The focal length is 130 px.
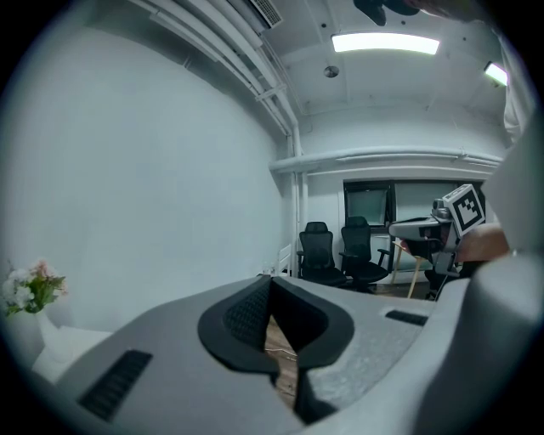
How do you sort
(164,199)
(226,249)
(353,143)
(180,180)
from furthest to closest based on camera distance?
(353,143)
(226,249)
(180,180)
(164,199)

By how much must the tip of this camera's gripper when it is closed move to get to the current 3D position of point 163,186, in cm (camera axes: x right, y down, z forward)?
(-76.4, -25.7, 62.4)

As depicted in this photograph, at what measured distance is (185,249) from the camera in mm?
870

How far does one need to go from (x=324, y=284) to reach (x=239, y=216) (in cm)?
122.8

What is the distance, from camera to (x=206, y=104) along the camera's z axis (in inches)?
38.47

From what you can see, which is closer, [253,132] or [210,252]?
[210,252]

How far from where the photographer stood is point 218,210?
1.174 metres

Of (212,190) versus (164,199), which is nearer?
(164,199)

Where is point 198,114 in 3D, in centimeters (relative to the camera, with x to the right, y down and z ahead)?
(-68.2, -95.5, 92.0)

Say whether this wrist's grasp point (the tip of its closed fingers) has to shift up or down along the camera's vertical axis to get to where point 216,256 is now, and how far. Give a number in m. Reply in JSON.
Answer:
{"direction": "down", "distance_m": 0.336}

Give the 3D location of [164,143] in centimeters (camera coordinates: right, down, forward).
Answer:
(-78.5, -53.4, 70.5)

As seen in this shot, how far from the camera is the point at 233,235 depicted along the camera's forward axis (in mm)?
1339

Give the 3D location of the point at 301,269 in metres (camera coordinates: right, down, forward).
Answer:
(0.402, 0.722, 1.589)

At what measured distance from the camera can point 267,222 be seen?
1.996m

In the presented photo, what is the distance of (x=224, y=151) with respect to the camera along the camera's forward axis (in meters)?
1.244

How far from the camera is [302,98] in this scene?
189.3 centimetres

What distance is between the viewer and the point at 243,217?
149.8 centimetres

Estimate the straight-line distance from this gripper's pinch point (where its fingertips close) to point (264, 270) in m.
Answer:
1.520

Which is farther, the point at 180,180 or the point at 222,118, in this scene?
the point at 222,118

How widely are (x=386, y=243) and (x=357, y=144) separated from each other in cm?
186.7

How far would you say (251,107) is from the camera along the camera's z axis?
165.3 centimetres

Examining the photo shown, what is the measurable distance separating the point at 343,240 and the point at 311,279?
85.1 centimetres

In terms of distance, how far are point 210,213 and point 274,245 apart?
135.7 cm

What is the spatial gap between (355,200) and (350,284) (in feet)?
5.091

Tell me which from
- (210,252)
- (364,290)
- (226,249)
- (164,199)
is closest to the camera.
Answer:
(164,199)

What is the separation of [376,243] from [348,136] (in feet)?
6.655

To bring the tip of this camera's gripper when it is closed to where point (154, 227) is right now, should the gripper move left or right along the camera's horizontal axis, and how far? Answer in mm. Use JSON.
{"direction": "left", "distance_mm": 783}
